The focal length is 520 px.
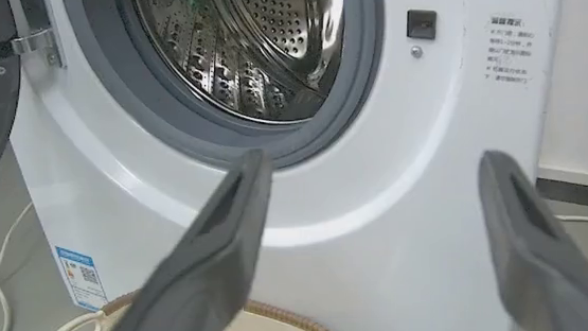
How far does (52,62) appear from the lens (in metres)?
0.59

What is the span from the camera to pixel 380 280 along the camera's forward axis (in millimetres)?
502

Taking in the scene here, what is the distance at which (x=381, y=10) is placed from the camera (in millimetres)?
394

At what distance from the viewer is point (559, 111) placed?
851mm

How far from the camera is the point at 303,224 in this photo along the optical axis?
53.2cm

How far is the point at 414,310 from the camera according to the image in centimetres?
50.2

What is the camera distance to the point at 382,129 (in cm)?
44.0

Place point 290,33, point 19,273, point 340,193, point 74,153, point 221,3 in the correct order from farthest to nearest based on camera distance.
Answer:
point 19,273, point 290,33, point 221,3, point 74,153, point 340,193

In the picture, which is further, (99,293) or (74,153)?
(99,293)

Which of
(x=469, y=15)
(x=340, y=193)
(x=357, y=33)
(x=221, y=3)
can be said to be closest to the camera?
(x=469, y=15)

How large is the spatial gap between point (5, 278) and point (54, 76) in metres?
0.49

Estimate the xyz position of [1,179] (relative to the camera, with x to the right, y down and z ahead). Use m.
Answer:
(-0.648, 0.029, 1.230)

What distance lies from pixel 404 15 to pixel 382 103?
7.7 centimetres

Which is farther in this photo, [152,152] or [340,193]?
[152,152]

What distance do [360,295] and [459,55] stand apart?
0.27 meters

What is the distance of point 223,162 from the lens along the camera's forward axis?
55.0 cm

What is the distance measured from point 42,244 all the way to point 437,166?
32.92 inches

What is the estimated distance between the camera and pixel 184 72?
2.094ft

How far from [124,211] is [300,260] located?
0.754 feet

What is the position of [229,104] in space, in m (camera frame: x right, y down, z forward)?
(-0.079, -0.075, 0.641)

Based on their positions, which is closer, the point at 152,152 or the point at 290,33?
the point at 152,152

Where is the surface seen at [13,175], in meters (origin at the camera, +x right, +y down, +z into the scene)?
(-0.628, 0.020, 1.240)

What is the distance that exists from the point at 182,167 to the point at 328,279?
199 mm
